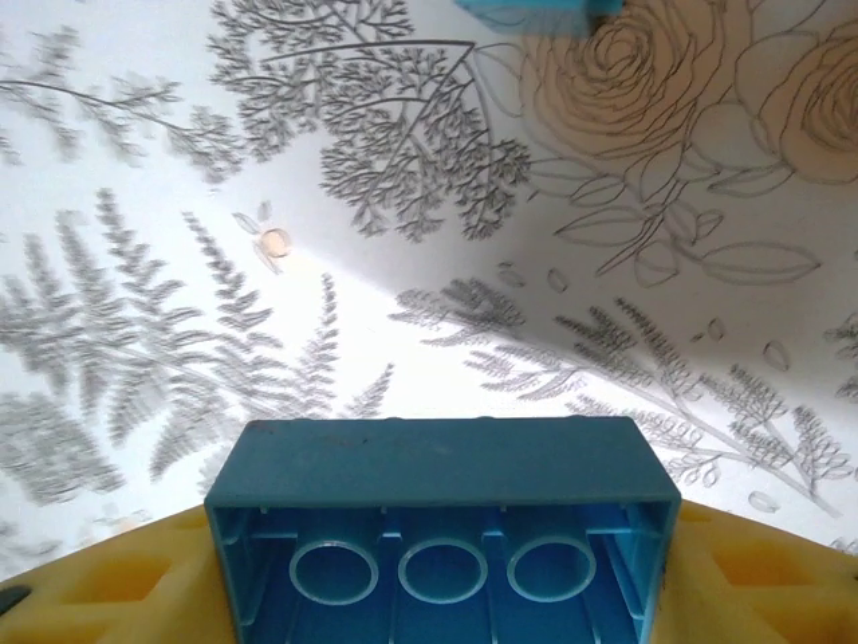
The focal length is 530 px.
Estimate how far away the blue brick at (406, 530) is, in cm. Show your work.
True size ≈ 6.4 cm
Edges: (212, 530), (672, 530)
Apparent size = 672 − 212 = 460 px
Depth = focal length × true size ÷ apparent size = 530 × 6.4 ÷ 460 = 7.4 cm
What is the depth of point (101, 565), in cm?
7.0
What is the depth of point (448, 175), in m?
0.117
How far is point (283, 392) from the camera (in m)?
0.153
